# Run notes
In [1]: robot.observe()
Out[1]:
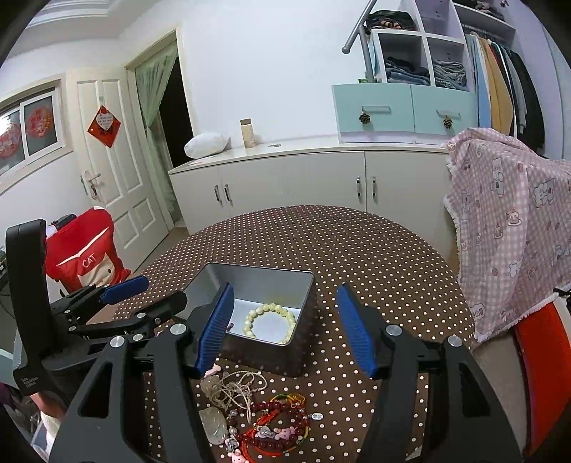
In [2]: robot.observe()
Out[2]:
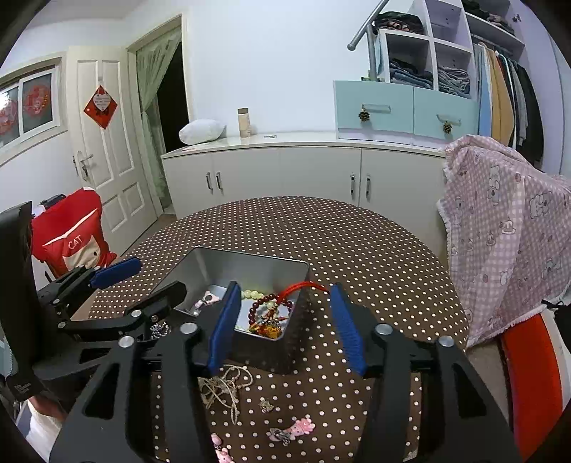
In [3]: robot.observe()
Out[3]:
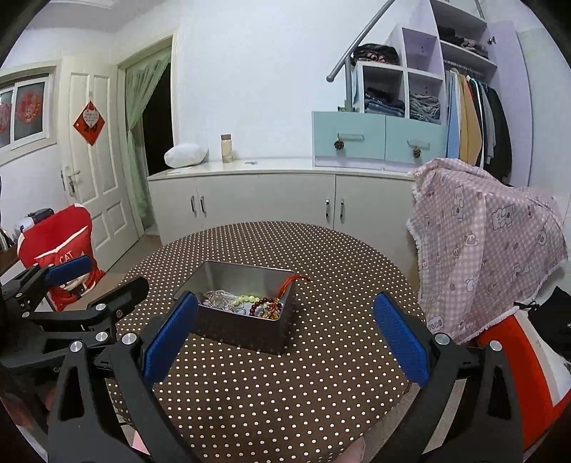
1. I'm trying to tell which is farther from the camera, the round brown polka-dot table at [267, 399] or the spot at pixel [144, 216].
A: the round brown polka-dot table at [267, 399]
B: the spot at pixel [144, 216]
B
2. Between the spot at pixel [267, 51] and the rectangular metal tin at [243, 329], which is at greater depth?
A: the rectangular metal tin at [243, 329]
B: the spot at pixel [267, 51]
B
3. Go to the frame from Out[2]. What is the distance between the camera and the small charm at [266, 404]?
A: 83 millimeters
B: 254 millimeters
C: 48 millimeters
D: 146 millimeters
D
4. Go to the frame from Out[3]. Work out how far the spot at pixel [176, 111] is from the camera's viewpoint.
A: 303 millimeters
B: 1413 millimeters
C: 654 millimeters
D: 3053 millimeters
B
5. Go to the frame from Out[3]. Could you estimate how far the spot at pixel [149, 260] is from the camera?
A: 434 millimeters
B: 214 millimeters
A
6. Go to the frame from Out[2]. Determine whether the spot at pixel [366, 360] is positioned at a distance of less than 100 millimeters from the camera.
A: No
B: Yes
B
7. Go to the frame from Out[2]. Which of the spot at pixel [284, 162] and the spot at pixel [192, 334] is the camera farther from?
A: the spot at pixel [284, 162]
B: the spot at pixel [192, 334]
A
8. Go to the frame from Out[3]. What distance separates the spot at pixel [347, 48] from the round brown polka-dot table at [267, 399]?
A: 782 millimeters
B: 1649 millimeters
B
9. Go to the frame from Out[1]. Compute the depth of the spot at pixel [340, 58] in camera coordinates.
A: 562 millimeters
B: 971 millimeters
B
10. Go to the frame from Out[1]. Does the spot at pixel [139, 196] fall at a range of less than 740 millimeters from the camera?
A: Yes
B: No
B
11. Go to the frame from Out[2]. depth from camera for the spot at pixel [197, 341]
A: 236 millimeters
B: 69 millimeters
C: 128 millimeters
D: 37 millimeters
B
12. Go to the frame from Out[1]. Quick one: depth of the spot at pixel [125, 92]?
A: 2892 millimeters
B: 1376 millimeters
B
